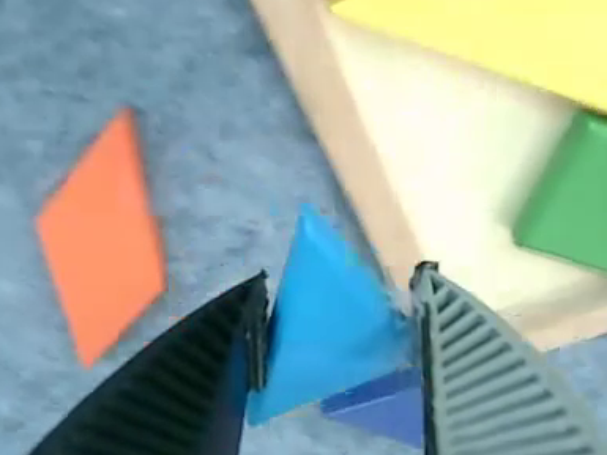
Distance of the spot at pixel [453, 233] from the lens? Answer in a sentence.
The camera sees the spot at pixel [453, 233] at a depth of 17.3 centimeters.

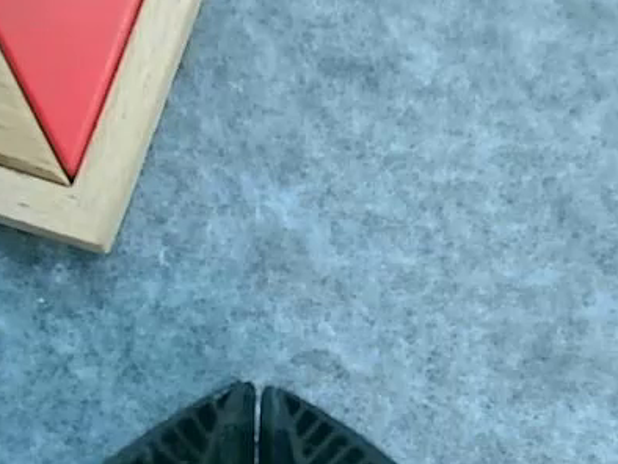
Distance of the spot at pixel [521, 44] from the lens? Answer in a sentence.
The camera sees the spot at pixel [521, 44] at a depth of 17.0 centimeters.

